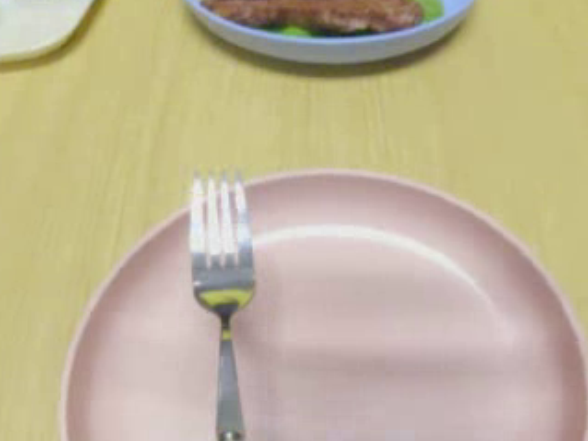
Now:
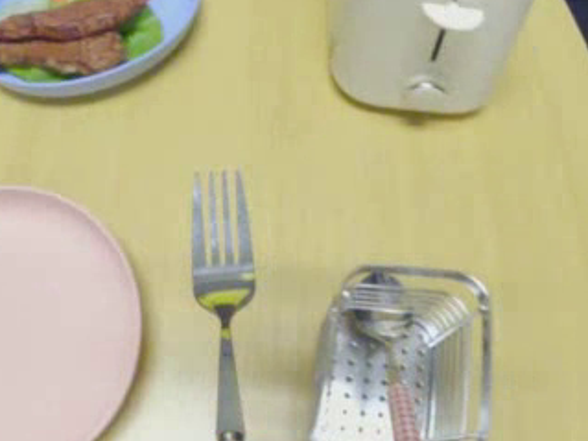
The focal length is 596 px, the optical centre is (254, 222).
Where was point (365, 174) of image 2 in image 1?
out of view
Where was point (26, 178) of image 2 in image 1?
[317, 166]
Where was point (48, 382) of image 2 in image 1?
out of view
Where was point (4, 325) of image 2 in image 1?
[348, 383]
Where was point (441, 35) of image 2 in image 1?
out of view
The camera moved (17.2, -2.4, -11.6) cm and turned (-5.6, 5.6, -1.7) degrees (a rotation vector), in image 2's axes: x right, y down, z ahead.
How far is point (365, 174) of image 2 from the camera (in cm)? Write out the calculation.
Same point in image 1: out of view, so can't triangulate
Estimated depth ≈ 42.0 cm
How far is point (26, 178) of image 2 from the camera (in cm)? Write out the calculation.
Same point in image 1: (317, 166)
Lens distortion: too large to triangulate
Estimated depth ≈ 41.5 cm
